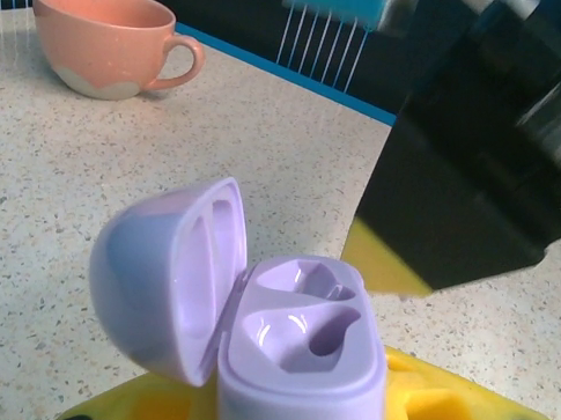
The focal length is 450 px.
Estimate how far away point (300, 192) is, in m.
0.382
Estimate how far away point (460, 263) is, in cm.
13.7
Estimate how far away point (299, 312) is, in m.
0.065
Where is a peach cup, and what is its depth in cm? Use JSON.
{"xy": [109, 38], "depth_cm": 36.2}
